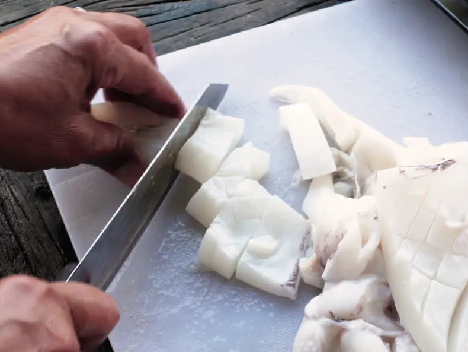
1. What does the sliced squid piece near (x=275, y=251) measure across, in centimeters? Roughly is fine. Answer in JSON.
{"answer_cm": 3}
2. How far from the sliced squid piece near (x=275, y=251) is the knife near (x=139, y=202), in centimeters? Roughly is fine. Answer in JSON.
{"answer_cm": 8}
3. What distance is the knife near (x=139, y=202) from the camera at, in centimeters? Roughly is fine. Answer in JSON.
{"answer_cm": 59}
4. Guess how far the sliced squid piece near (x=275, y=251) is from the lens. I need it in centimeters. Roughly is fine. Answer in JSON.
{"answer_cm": 59}
